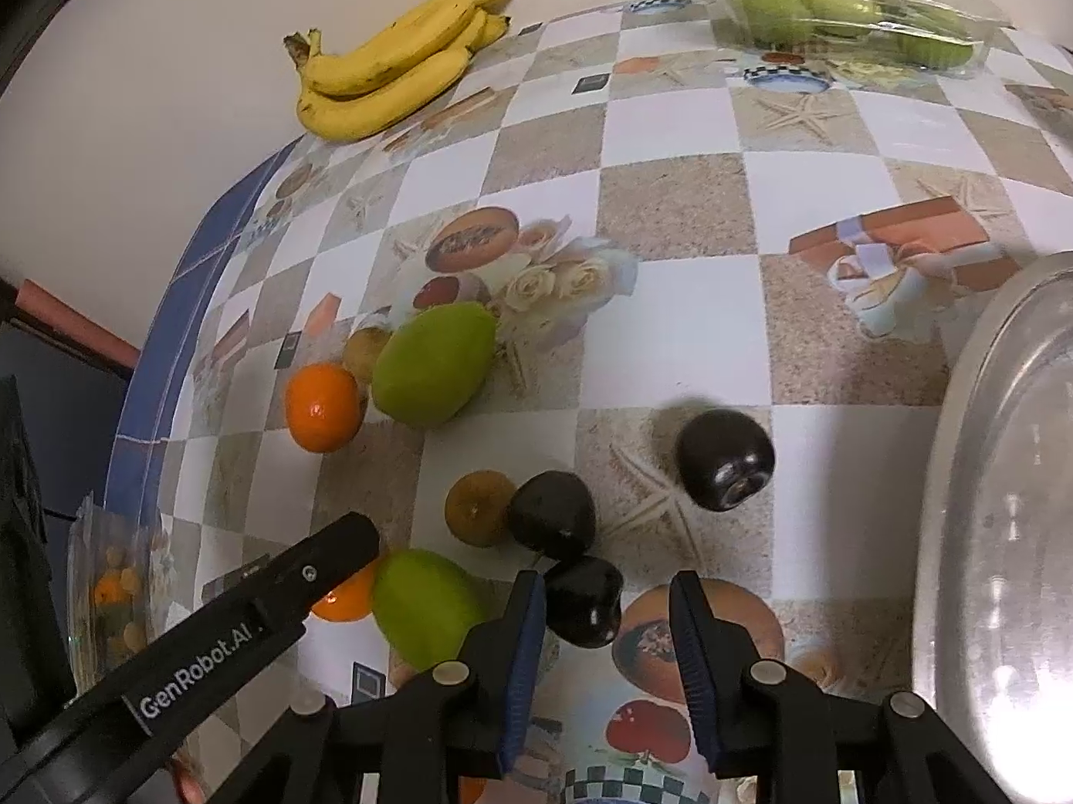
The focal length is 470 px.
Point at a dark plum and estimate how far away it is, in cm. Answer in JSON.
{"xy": [583, 600], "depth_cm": 12.8}
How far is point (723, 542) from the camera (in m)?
0.141
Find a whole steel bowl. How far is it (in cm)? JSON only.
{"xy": [990, 412], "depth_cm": 10.9}
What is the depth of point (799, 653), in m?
0.125
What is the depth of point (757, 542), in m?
0.138
